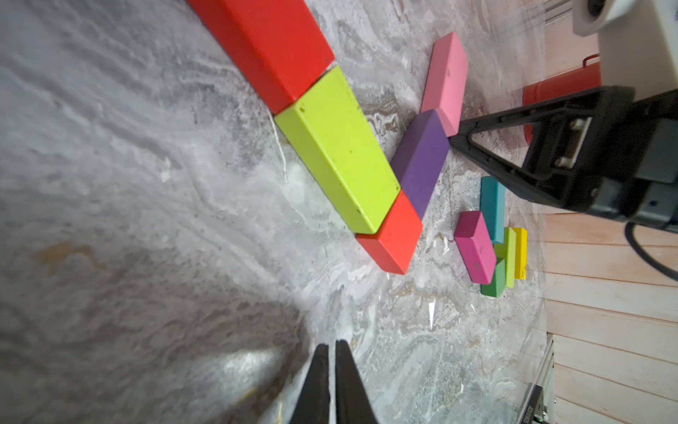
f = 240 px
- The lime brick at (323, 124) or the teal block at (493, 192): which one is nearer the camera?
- The lime brick is closer.
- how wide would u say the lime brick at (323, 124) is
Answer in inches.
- Something like 1.2 inches.
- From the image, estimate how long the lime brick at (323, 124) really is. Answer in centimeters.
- Roughly 5.8 centimeters at its longest.
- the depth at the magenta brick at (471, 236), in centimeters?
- I'd say 18.4 centimeters.
